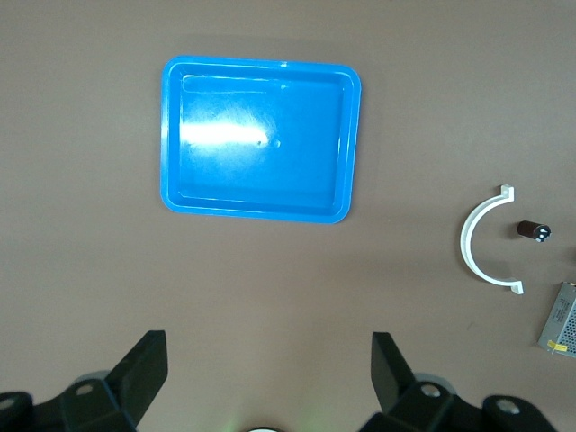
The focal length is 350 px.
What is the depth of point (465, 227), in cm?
61.7
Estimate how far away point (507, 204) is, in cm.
62.3
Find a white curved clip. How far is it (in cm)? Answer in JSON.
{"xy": [507, 197], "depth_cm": 59.9}
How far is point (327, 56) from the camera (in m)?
0.59
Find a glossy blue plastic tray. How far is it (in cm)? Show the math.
Position in the image: (258, 132)
Endpoints: (161, 131), (355, 145)
Apparent span = √((355 - 161)² + (145 - 131)²) = 195 px
Physical span ≈ 33.4 cm
Distance = focal length · physical span / apparent span = 350 · 33.4 / 195 = 59.9 cm
